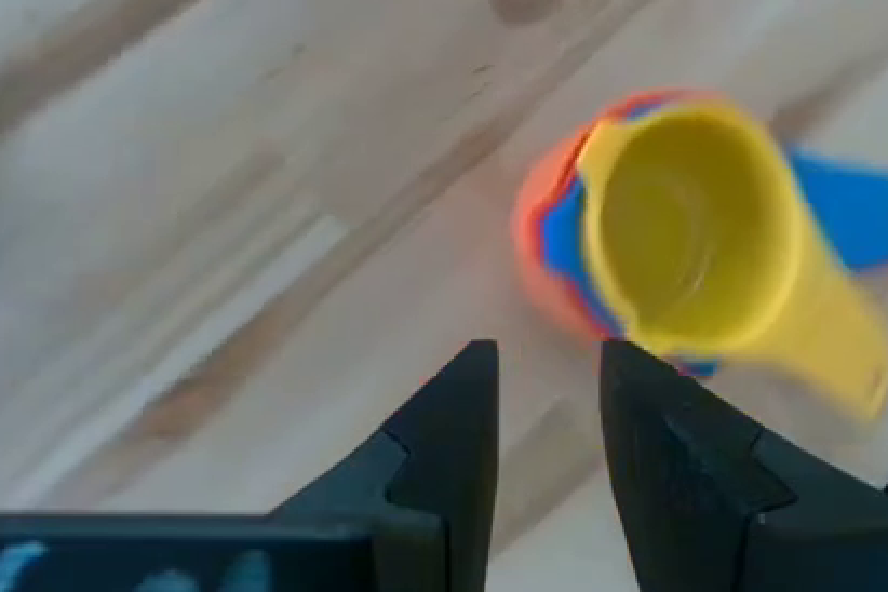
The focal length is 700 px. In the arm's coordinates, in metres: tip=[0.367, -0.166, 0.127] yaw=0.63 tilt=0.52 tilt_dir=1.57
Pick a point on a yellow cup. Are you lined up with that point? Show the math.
Yellow cup: pixel (694, 247)
Spot straight below the gripper: (396, 333)
Error right in the picture: about 0.093 m
Error up in the picture: about 0.030 m
Picture right, in the arm's axes = (cos(yaw), sin(yaw)) = (cos(0.63), sin(0.63)) = (0.808, 0.589)
Picture up, in the arm's axes = (-sin(yaw), cos(yaw)) = (-0.589, 0.808)
Move = error right * picture right + error up * picture up = 0.093 * (0.808, 0.589) + 0.030 * (-0.589, 0.808) = (0.057, 0.079) m
New position = tip + move = (0.367, -0.166) + (0.057, 0.079) = (0.424, -0.087) m
Length of the move = sqrt(0.057^2 + 0.079^2) = 0.097 m
Lined up (within 0.02 m)? 0.097 >= 0.02, so no
